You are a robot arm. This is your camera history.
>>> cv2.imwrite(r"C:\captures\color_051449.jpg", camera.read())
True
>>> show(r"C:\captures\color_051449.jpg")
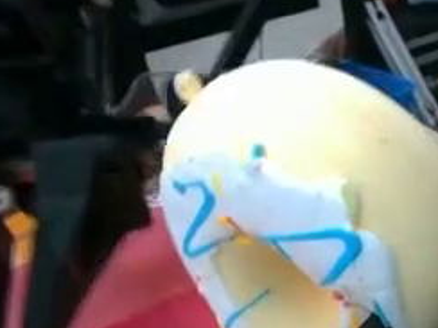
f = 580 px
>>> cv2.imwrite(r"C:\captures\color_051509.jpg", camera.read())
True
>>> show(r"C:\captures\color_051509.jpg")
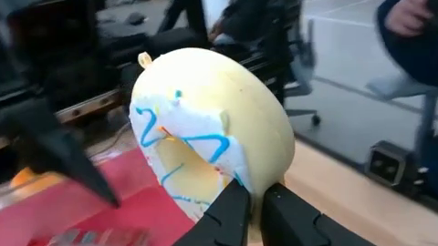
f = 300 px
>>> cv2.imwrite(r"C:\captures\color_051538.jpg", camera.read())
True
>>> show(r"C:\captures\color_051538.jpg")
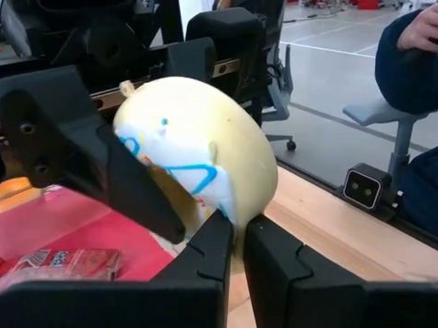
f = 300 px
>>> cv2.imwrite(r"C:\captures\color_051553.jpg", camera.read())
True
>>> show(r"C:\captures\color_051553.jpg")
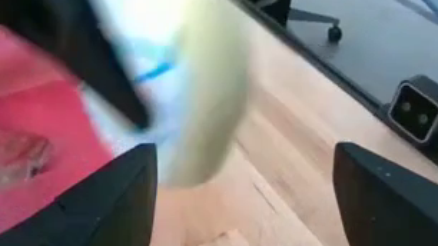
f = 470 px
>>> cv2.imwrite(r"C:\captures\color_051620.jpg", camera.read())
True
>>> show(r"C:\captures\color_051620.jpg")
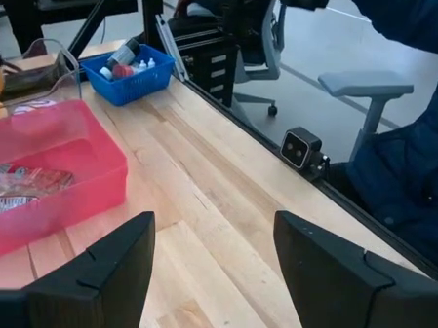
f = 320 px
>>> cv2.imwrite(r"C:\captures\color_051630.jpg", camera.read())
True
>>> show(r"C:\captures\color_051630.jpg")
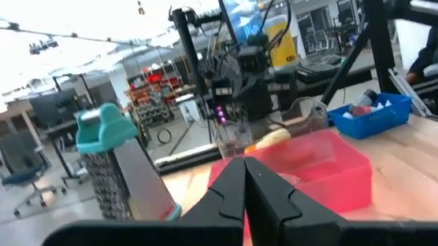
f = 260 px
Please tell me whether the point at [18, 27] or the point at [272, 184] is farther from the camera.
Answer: the point at [18, 27]
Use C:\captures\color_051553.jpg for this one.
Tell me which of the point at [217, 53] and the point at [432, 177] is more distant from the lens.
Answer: the point at [432, 177]
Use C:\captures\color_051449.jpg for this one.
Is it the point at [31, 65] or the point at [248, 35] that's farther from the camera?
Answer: the point at [248, 35]
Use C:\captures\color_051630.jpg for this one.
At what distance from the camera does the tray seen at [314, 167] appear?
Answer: about 517 millimeters
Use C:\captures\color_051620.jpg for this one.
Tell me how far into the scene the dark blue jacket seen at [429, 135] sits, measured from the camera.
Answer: about 638 millimeters
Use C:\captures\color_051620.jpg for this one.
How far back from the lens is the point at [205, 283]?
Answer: about 330 millimeters
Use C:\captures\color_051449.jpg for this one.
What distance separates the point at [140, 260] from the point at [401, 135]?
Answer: about 359 millimeters
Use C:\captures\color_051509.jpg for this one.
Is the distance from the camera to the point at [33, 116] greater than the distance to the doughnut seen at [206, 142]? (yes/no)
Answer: yes
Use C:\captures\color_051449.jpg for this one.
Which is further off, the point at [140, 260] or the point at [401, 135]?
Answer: the point at [140, 260]
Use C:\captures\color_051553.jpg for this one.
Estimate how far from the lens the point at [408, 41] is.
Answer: about 2076 millimeters
